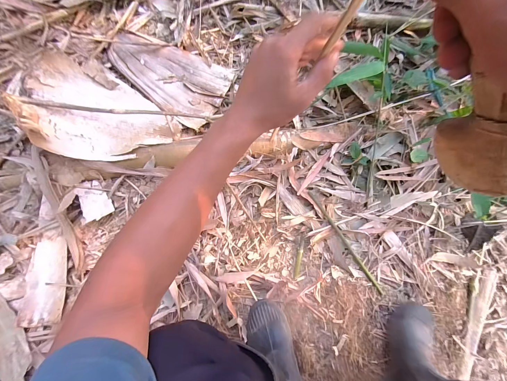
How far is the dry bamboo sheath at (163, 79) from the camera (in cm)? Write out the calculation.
Opposite edges: (107, 53), (223, 99)
True size ≈ 37.4 cm
Apparent size = √((223 − 107)² + (99 − 53)²) = 125 px
Focal length ≈ 230 px
Depth = focal length × true size / apparent size = 230 × 37.4 / 125 = 68.8 cm
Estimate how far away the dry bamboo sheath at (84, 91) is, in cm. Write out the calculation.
Opposite edges: (44, 53), (167, 143)
True size ≈ 37.5 cm
Apparent size = √((167 − 44)² + (143 − 53)²) = 152 px
Depth = focal length × true size / apparent size = 230 × 37.5 / 152 = 56.7 cm
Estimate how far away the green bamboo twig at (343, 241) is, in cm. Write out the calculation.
Opposite edges: (308, 191), (382, 294)
True size ≈ 33.6 cm
Apparent size = √((382 − 308)² + (294 − 191)²) = 127 px
Depth = focal length × true size / apparent size = 230 × 33.6 / 127 = 60.9 cm
